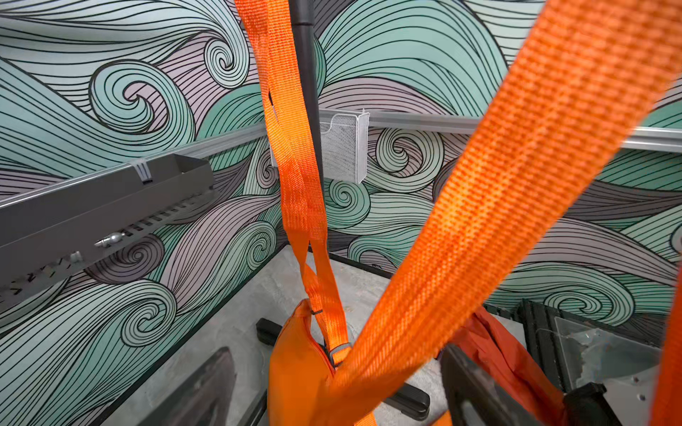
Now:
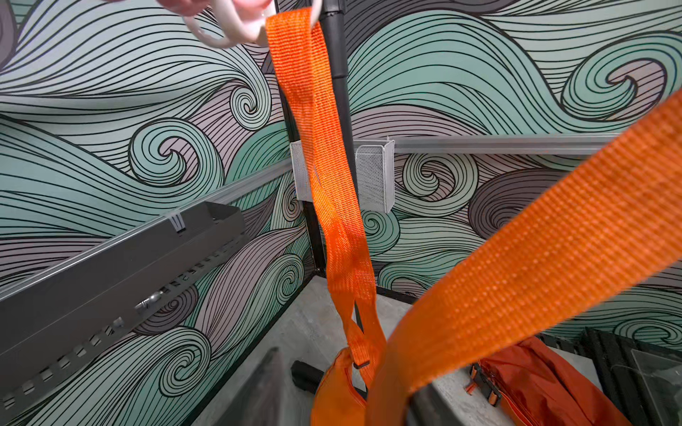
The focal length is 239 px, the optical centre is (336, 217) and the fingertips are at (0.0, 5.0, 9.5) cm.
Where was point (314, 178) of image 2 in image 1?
[272, 114]
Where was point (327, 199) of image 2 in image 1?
[283, 135]
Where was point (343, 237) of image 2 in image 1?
[297, 175]
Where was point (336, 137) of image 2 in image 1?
[294, 77]
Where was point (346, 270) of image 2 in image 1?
[301, 209]
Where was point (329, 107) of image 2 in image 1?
[287, 45]
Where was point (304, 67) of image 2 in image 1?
out of view
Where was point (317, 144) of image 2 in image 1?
[274, 77]
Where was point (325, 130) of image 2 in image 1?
[283, 68]
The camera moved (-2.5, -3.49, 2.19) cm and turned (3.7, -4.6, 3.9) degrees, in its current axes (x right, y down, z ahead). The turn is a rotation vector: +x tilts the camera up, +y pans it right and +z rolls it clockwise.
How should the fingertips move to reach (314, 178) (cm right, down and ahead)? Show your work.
In image 1: (272, 114)
Lens distortion: small, but non-square pixels can throw off triangulation
Depth ≈ 16.0 cm
Right of the camera ≈ -1.5 cm
Down from the camera ≈ -2.4 cm
Offset = (right, down, depth) − fingertips = (-1.5, -2.4, 16.0) − (0.0, 5.0, 9.5) = (-1.5, -7.4, 6.5) cm
Would the fingertips close on that exact spot? no
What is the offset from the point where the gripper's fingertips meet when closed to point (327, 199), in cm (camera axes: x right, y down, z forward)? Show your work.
In image 1: (283, 135)
Lens distortion: small, but non-square pixels can throw off triangulation
Depth ≈ 16.5 cm
Right of the camera = (x − centre x) × depth ÷ focal length = (327 − 336) × 16.5 ÷ 239 = -0.6 cm
Down from the camera = (y − centre y) × depth ÷ focal length = (199 − 217) × 16.5 ÷ 239 = -1.2 cm
Offset = (right, down, depth) − fingertips = (-0.6, -1.2, 16.5) − (0.0, 5.0, 9.5) = (-0.6, -6.2, 7.0) cm
Would the fingertips close on that exact spot? no
